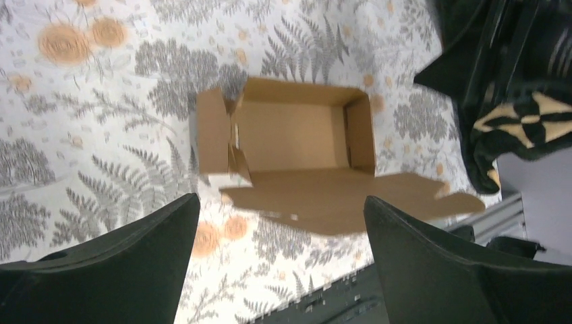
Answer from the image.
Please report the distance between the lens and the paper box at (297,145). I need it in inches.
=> 15.5 inches
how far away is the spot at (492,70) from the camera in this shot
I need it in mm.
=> 251 millimetres
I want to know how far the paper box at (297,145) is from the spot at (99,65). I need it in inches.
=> 9.5 inches
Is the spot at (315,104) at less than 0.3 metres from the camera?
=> no
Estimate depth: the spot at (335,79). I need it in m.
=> 0.431 metres
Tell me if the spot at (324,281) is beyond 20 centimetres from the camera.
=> yes
